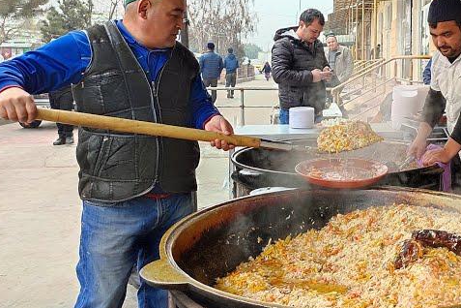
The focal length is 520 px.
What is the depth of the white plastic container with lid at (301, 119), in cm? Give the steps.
Edges: (288, 117), (314, 117)
Real size ≈ 24.7 cm
Apparent size = 314 - 288 = 26 px
Depth = focal length * real size / apparent size = 520 * 24.7 / 26 = 494.0 cm
